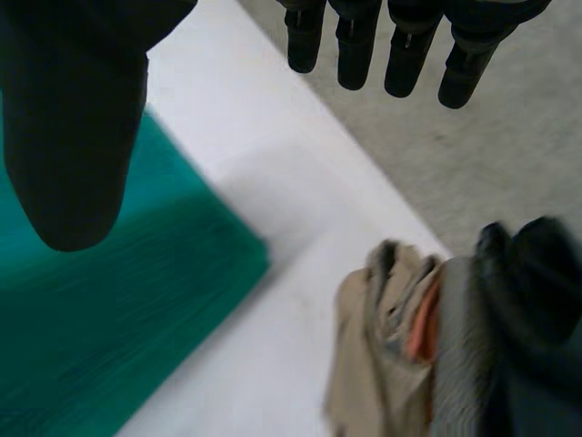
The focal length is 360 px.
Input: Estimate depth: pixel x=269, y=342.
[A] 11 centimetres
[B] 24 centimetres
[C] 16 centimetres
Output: [B]
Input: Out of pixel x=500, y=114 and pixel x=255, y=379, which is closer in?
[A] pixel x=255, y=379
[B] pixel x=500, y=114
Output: [A]
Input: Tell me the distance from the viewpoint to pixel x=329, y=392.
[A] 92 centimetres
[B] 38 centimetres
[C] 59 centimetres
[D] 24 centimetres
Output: [D]
